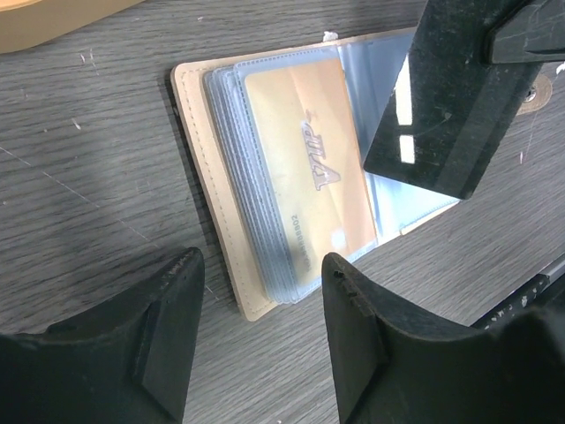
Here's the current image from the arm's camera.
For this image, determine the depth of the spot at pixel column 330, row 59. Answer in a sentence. I'd say 6.5 inches.
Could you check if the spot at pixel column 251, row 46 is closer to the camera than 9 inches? yep
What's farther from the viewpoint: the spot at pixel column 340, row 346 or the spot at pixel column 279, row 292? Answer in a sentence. The spot at pixel column 279, row 292 lies farther out.
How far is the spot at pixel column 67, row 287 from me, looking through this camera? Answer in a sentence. The spot at pixel column 67, row 287 sits about 5.0 inches away.
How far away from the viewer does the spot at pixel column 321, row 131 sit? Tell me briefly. About 6.3 inches.
